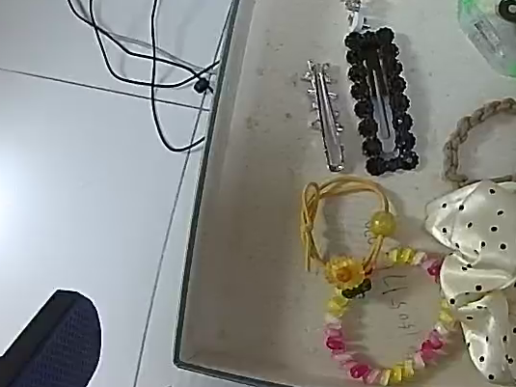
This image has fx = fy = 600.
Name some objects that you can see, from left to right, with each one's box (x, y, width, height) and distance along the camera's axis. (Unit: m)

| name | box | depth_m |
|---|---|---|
| yellow hair tie | [301, 176, 95, 116] | 0.284 |
| silver hair clip | [305, 61, 40, 112] | 0.321 |
| colorful beaded bracelet | [324, 246, 133, 140] | 0.282 |
| black beaded hair clip | [345, 27, 75, 149] | 0.315 |

